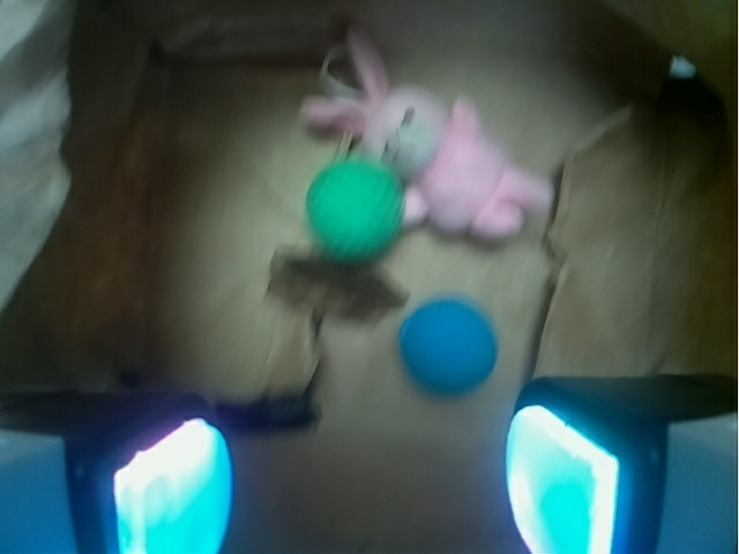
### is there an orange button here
No

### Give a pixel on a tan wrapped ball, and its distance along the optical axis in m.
This photo doesn't show any tan wrapped ball.

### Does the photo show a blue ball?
Yes

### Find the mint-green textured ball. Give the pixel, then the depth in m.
column 353, row 209, 0.14 metres

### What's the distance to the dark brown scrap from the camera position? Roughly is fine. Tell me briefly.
Measured from the camera, the dark brown scrap is 0.15 metres away.

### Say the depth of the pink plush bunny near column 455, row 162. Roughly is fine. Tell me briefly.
The pink plush bunny near column 455, row 162 lies at roughly 0.15 metres from the camera.

